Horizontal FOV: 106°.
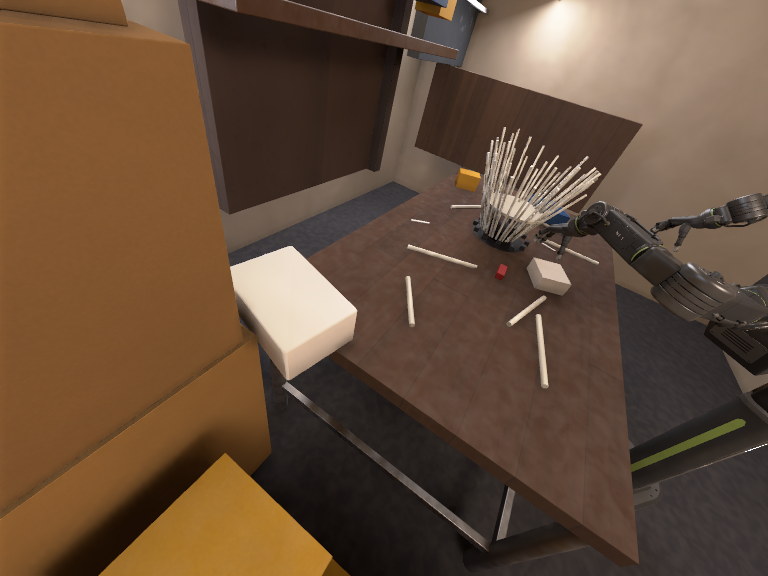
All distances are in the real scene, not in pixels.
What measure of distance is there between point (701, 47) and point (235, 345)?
3.386 m

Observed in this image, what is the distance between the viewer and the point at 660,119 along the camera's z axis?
2.261 meters

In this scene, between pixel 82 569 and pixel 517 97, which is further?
pixel 517 97

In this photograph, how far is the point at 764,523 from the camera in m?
1.448

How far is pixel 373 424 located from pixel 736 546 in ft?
5.812

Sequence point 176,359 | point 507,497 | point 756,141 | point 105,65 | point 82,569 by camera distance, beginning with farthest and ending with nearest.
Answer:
1. point 756,141
2. point 507,497
3. point 82,569
4. point 176,359
5. point 105,65

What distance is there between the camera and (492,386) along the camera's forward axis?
2.522 ft

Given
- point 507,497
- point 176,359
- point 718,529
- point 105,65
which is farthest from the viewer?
point 718,529

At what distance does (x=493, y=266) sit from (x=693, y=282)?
67.8cm

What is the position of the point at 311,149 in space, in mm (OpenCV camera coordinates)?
(-409, -781, 1628)

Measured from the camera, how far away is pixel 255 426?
957 millimetres

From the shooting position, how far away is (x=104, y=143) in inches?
12.08

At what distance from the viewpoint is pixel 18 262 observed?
0.973ft

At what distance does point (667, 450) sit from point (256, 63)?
80.30 inches

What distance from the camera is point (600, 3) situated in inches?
84.22

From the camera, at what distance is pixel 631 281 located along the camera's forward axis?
9.473ft

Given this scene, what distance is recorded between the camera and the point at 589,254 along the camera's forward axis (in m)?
1.507

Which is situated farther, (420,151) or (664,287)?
(420,151)

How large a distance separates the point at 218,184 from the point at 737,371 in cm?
382.0

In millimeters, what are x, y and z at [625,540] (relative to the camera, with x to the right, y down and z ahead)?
(474, 496, 567)

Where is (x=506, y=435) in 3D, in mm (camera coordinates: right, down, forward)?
(287, 345, 676)

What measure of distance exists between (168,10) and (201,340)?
4.889ft

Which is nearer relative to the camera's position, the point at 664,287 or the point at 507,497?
the point at 664,287
